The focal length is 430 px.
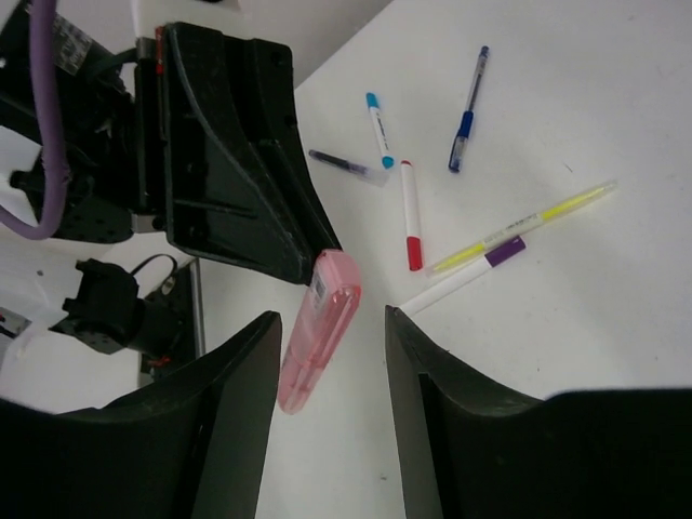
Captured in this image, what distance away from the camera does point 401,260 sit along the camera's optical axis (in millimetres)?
395

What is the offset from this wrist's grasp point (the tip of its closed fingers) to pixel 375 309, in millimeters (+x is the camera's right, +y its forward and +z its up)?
(30, 240, -24)

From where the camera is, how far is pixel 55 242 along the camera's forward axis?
455 millimetres

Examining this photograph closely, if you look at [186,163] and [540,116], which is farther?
[540,116]

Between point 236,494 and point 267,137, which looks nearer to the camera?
point 236,494

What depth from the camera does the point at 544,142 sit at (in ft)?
1.165

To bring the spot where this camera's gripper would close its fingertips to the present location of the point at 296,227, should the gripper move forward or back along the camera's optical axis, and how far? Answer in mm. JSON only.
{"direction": "forward", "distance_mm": 23}

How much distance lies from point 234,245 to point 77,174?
14.2 centimetres

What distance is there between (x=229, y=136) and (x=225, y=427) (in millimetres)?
135

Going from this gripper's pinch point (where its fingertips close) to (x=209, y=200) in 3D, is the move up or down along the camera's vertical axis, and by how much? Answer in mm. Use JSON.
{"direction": "up", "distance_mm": 48}

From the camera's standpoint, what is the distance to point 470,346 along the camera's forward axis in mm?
323

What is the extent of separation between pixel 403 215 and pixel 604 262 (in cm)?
18.0

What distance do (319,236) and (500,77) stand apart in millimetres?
332

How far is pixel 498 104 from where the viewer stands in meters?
0.400

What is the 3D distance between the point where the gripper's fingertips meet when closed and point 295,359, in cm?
4.0

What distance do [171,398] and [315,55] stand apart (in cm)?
68.8

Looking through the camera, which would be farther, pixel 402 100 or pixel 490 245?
pixel 402 100

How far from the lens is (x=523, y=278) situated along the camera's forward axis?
320 mm

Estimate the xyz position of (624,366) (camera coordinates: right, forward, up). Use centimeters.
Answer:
(17.0, 26.0, -6.4)

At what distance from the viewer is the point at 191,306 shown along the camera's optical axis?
1.815 feet

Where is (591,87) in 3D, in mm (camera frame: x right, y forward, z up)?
(202, 350, 145)

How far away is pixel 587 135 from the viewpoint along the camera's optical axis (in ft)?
1.098

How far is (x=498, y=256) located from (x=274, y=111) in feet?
0.706

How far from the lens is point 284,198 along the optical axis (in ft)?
0.604

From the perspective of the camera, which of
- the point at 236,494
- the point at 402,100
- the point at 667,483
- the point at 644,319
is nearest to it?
the point at 667,483

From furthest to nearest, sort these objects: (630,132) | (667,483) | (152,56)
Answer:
1. (630,132)
2. (152,56)
3. (667,483)

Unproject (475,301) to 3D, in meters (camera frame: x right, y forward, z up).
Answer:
(0.100, 0.335, -0.030)
